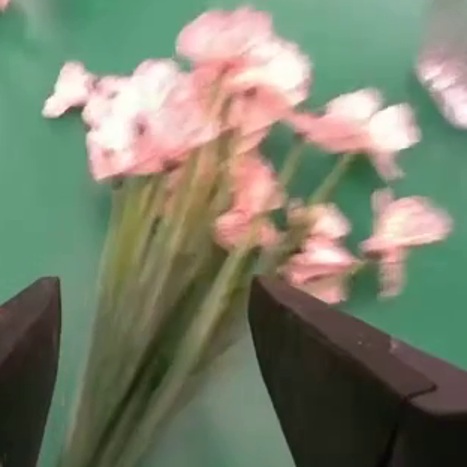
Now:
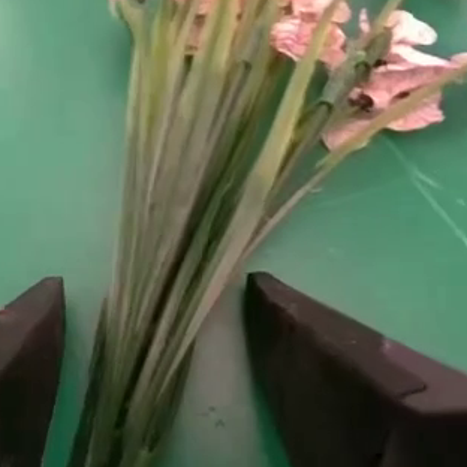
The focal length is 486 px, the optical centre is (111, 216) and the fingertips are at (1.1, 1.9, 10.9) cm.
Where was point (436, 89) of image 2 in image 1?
[340, 277]
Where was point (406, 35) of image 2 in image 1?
[323, 228]
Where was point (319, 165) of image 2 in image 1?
[236, 336]
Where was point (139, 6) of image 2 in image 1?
[116, 189]
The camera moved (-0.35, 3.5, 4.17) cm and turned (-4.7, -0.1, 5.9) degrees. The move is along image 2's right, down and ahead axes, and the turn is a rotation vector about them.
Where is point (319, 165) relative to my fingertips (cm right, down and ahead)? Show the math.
Same point in image 1: (236, 336)
Lens distortion: small
Without the rotation = (236, 336) rotated by (4.7, 0.1, -5.9) degrees = (244, 281)
Shift in y = 281 − 165 = 116 px
Pixels from centre = 281 − 216 = 65 px
Depth = (focal length × move down − pixels from centre × move ahead) ÷ shift = (486 × 3.5 − 65 × 4.17) ÷ 116 = (1701 − 271.05) ÷ 116 = 1429.95 ÷ 116 = 12.3 cm
Right of the camera = (x − centre x) × depth ÷ focal length = (319 − 111) × 12.3 ÷ 486 = 5.3 cm
Down from the camera = (y − centre y) × depth ÷ focal length = (165 − 216) × 12.3 ÷ 486 = -1.3 cm
Offset = (right, down, depth) − fingertips = (5.3, -1.3, 12.3) − (1.1, 1.9, 10.9) = (4.2, -3.2, 1.4) cm
If I closed now, would that point be between the fingertips? no
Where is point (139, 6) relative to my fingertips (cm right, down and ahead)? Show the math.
Same point in image 1: (116, 189)
Lens distortion: small
Without the rotation = (116, 189) rotated by (4.7, 0.1, -5.9) degrees = (112, 148)
Shift in y = 148 − 6 = 142 px
Pixels from centre = 148 − 216 = -68 px
Depth = (focal length × move down − pixels from centre × move ahead) ÷ shift = (486 × 3.5 − (-68) × 4.17) ÷ 142 = (1701 − (-283.56)) ÷ 142 = 1984.56 ÷ 142 = 14.0 cm
Right of the camera = (x − centre x) × depth ÷ focal length = (139 − 111) × 14.0 ÷ 486 = 0.8 cm
Down from the camera = (y − centre y) × depth ÷ focal length = (6 − 216) × 14.0 ÷ 486 = -6.0 cm
Offset = (right, down, depth) − fingertips = (0.8, -6.0, 14.0) − (1.1, 1.9, 10.9) = (-0.3, -7.9, 3.1) cm
If I closed now, would that point be between the fingertips? no
